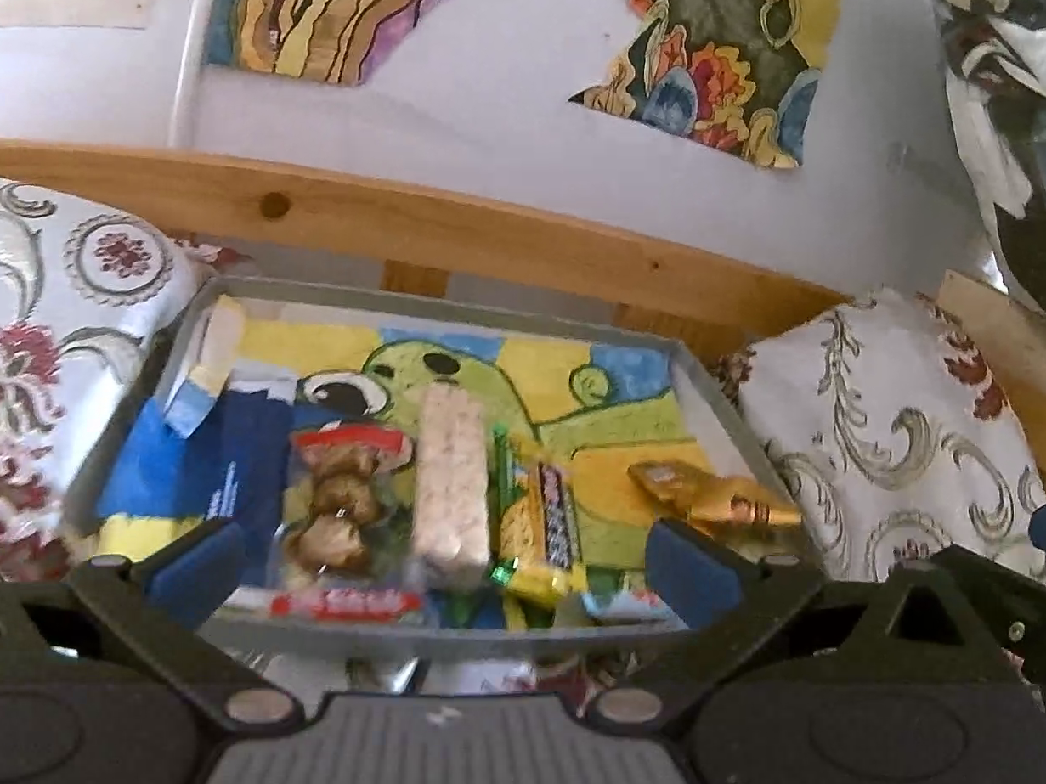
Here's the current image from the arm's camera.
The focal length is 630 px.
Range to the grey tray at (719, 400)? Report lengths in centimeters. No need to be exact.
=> 42
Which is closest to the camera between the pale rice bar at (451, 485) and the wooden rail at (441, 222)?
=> pale rice bar
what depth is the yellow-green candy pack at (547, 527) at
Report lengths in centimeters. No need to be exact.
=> 30
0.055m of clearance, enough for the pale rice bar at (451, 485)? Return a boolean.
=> true
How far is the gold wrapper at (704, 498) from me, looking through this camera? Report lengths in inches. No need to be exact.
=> 12
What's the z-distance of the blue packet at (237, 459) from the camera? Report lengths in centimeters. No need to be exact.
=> 30
